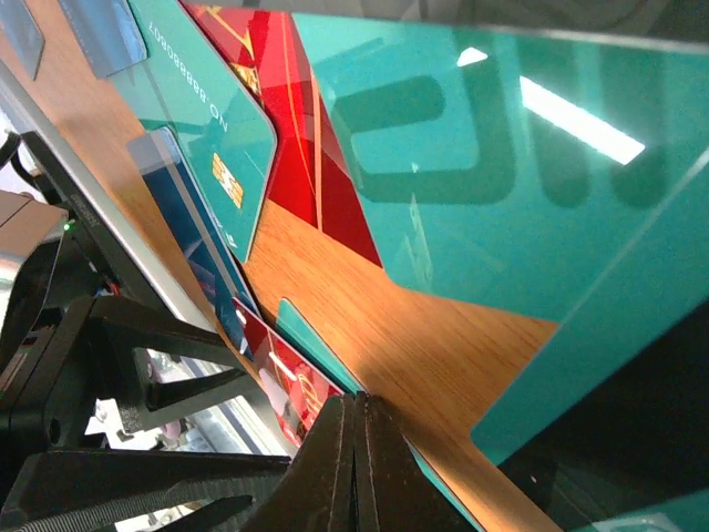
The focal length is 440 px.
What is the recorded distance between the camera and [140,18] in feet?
0.28

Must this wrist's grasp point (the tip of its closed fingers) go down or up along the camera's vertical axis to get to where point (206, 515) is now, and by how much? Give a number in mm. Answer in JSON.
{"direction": "down", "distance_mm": 54}

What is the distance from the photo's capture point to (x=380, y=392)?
0.293 feet

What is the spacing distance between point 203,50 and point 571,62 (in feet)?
0.20

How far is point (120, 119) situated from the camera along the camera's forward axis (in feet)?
0.44

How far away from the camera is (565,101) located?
0.106 ft

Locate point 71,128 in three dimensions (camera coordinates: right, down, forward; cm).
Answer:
(-13.6, -6.5, 20.9)

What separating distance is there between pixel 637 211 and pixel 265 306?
0.321 feet

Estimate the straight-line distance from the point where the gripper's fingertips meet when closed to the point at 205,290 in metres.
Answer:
0.09

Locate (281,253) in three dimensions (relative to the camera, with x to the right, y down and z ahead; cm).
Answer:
(-1.5, -0.2, 9.1)

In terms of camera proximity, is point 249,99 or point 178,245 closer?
point 249,99

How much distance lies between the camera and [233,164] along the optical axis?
8.6 centimetres

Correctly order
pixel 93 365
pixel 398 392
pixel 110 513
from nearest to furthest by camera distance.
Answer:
pixel 398 392, pixel 110 513, pixel 93 365

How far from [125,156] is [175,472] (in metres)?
0.11

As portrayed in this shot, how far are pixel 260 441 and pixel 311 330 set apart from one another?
0.610 feet

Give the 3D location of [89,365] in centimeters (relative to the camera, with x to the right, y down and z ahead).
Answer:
(-10.6, 4.1, 17.5)

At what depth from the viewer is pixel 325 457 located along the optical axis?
0.218 ft

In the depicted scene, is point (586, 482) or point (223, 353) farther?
point (223, 353)

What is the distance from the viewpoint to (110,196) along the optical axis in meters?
0.22

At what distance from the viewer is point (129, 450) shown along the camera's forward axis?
5.23 inches

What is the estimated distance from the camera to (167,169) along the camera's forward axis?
121 mm

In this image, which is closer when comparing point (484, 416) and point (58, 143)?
point (484, 416)

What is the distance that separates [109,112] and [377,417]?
128mm

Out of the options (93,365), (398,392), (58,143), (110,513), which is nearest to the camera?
(398,392)

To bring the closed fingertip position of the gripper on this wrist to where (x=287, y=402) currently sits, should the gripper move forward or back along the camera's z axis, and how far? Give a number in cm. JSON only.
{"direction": "forward", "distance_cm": 5.3}

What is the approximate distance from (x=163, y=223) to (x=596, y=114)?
158 millimetres

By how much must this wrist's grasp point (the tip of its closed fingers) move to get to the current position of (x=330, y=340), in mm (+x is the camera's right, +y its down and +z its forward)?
(-5, -17, 0)
